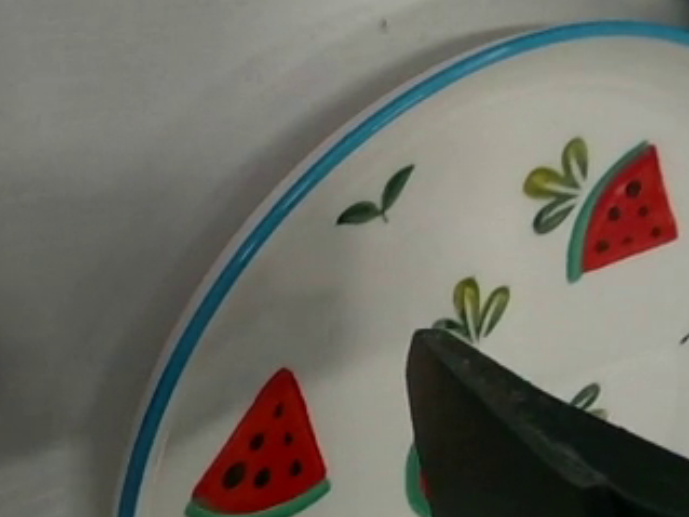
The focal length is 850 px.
[request] From the camera, how far is the surface at (556, 498)?
A. 61 mm
B. 87 mm
[reply] B
[request] From the camera, how far is the surface at (346, 353)?
A. 103 mm
B. 187 mm
[reply] B
[request] From the camera, how far is the surface at (556, 195)?
A. 103 mm
B. 204 mm
C. 791 mm
D. 401 mm
[reply] B
[request] From the camera, how far is the surface at (502, 228)?
A. 329 mm
B. 903 mm
C. 198 mm
D. 545 mm
[reply] C
[request] From the camera, how far is the surface at (22, 61)?
A. 130 mm
B. 241 mm
[reply] A
